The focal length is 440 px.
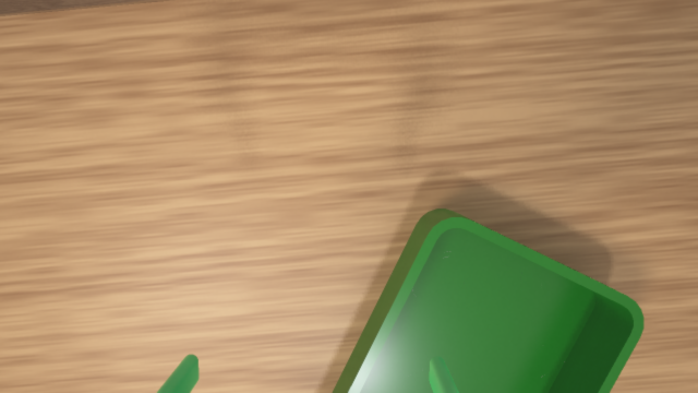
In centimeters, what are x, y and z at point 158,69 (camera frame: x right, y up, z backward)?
(-10.5, 7.0, -24.2)

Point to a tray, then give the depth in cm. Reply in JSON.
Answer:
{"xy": [490, 319], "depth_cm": 24.9}

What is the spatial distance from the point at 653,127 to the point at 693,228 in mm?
62

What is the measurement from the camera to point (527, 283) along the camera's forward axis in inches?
9.73

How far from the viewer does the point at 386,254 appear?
0.25 meters

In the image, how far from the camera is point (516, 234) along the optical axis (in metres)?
0.25

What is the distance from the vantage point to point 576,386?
233 millimetres

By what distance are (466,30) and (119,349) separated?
0.27 meters

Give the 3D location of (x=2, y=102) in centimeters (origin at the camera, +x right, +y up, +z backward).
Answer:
(-19.2, 5.2, -24.4)

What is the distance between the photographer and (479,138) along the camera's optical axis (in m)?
0.24

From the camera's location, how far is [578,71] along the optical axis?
9.45 inches

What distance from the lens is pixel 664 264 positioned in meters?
0.25

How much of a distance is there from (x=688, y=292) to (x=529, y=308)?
9.2cm

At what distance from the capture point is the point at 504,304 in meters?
0.25

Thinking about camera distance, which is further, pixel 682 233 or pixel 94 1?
pixel 94 1

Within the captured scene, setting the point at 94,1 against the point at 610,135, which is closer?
the point at 610,135

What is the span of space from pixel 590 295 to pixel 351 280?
0.441 feet
